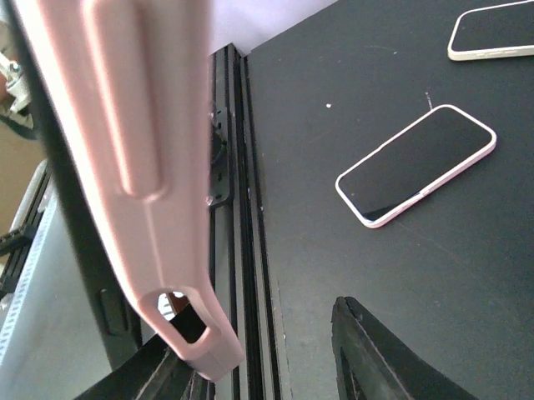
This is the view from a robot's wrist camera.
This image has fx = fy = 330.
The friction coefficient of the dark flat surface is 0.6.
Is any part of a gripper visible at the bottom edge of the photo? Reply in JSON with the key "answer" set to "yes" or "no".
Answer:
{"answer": "yes"}
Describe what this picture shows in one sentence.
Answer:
A gripper's black fingers are over a dark flat surface with two flat, rounded rectangular objects that look like phones, and a pink object with a slot in its end fills part of the left side.
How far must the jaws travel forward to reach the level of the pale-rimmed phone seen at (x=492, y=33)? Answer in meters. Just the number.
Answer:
0.352
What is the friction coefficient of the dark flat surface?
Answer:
Its friction coefficient is 0.6.
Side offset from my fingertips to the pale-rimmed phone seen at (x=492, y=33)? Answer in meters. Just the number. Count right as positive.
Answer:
+0.254
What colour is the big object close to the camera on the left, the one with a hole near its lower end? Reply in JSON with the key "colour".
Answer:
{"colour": "pink"}
